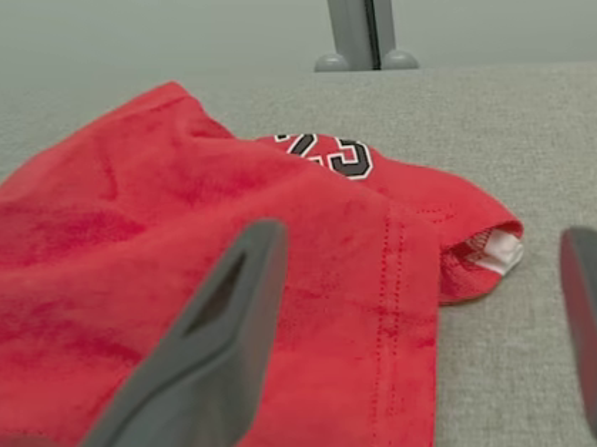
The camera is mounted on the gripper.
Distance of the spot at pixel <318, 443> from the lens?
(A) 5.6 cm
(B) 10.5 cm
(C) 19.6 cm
C
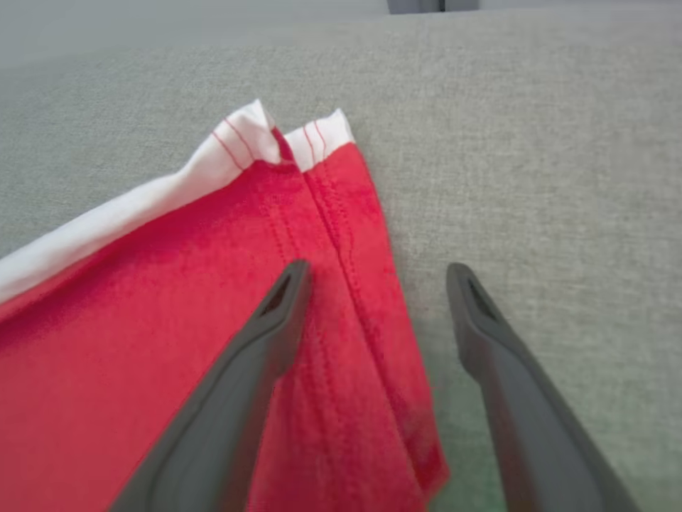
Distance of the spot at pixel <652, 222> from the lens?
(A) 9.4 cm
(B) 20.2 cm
A
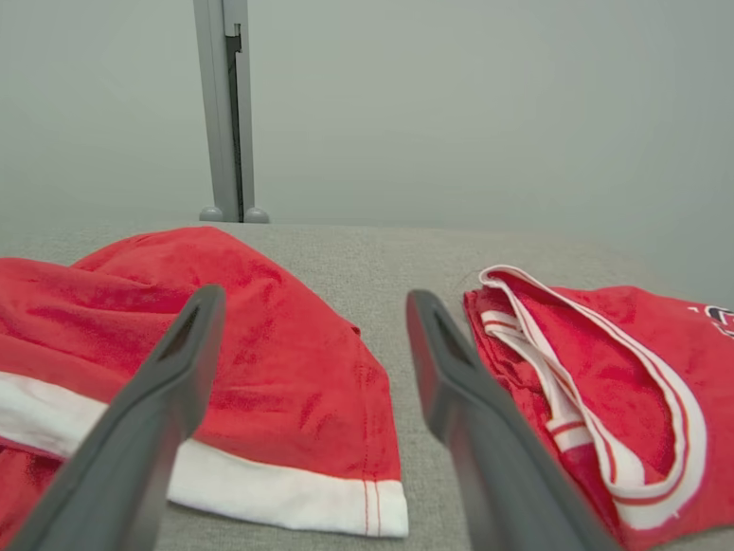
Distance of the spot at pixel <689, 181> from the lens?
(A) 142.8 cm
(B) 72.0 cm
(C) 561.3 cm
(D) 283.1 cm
B
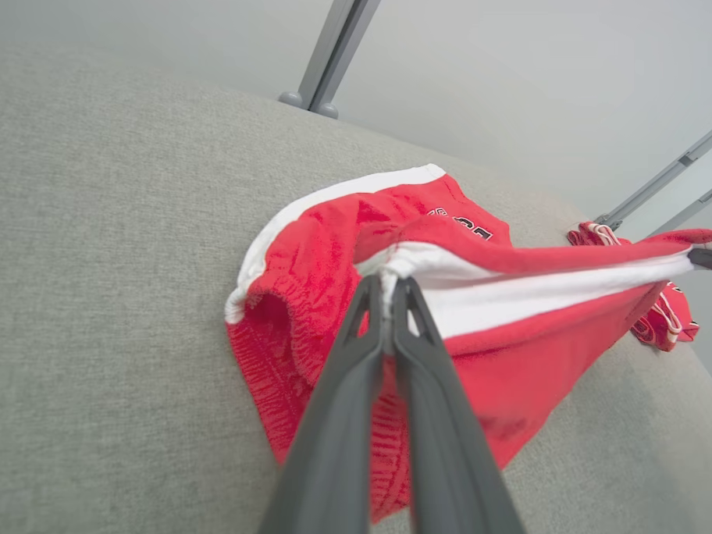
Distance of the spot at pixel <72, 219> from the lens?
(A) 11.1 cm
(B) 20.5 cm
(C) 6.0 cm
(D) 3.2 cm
B
